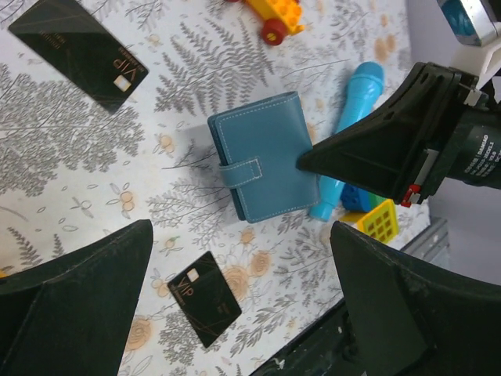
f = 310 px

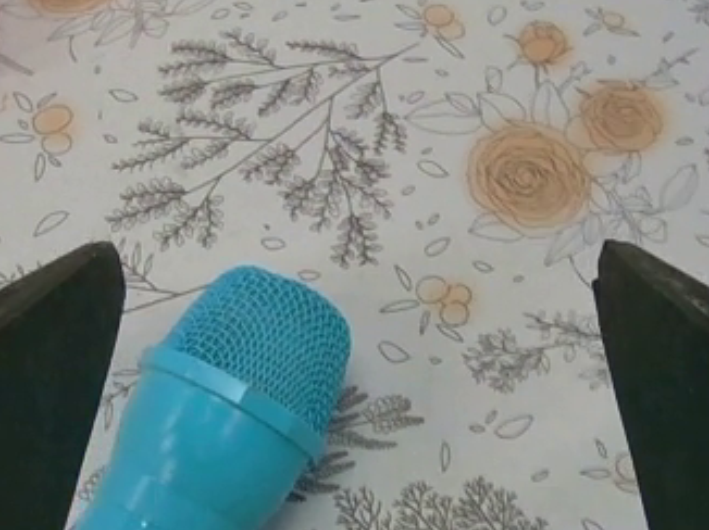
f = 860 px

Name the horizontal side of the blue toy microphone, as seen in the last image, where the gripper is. right
